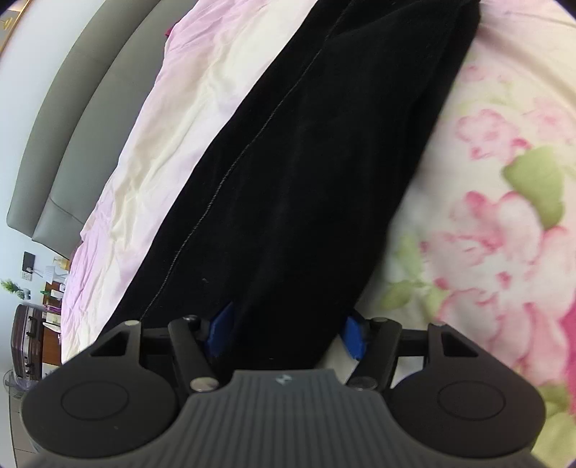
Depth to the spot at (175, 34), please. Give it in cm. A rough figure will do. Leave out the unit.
49

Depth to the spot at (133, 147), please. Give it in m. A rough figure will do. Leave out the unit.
0.43

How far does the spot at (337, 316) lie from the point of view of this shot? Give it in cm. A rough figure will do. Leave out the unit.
12

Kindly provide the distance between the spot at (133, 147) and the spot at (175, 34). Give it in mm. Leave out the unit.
351

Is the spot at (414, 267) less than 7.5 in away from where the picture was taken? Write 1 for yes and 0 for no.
1

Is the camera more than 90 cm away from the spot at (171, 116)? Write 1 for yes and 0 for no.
0

